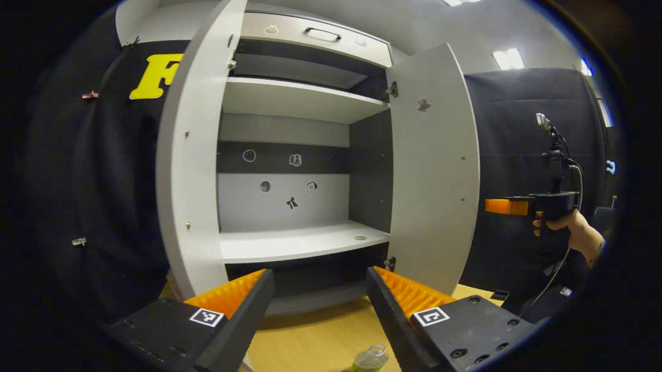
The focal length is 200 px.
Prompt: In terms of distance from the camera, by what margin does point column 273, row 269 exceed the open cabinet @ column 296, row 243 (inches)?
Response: Roughly 6.2 in

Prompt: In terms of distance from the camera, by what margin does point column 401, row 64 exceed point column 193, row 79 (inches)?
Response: Roughly 13.3 in

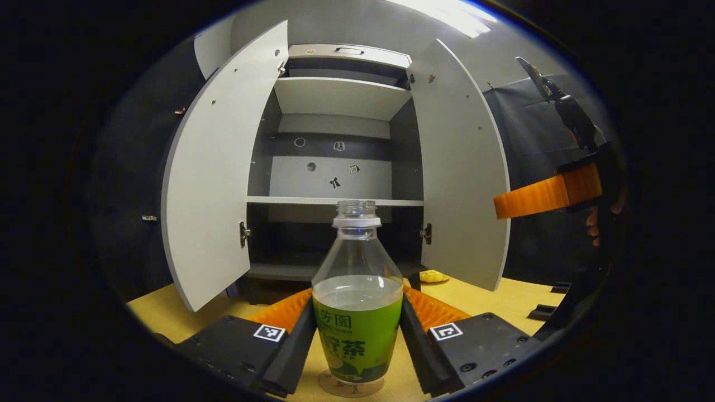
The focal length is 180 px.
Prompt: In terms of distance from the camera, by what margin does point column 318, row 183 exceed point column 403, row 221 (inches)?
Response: Roughly 3.8 in

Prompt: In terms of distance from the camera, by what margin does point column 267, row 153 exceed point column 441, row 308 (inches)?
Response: Roughly 18.4 in

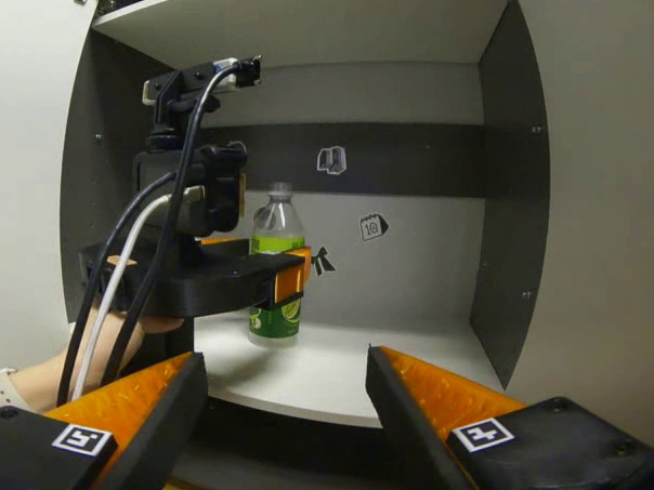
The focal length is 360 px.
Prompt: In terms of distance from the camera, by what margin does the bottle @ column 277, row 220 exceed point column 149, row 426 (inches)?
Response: Roughly 10.8 in

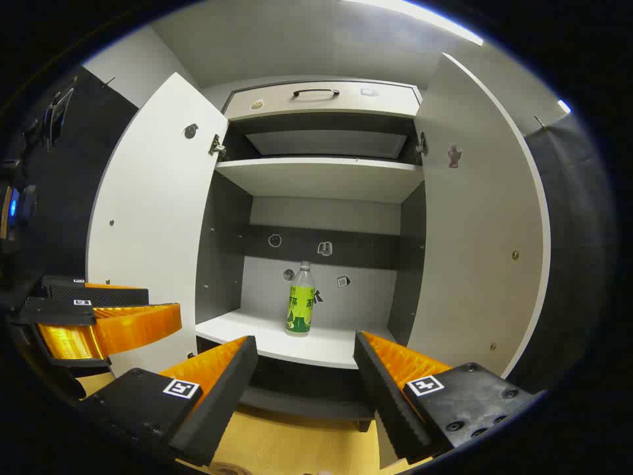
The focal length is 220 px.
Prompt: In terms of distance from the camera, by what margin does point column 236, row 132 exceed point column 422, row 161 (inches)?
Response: Roughly 5.1 in

